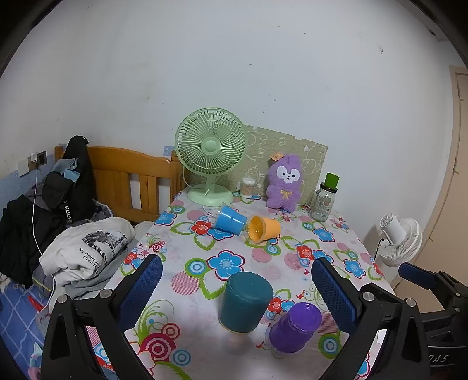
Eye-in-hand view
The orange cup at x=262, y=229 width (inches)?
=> 2.4 in
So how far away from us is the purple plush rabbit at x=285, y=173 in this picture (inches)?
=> 25.7 in
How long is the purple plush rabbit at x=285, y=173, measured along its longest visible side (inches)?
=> 8.3 in
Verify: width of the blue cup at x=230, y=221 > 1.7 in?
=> Yes
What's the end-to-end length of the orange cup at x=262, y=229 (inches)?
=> 3.5 in
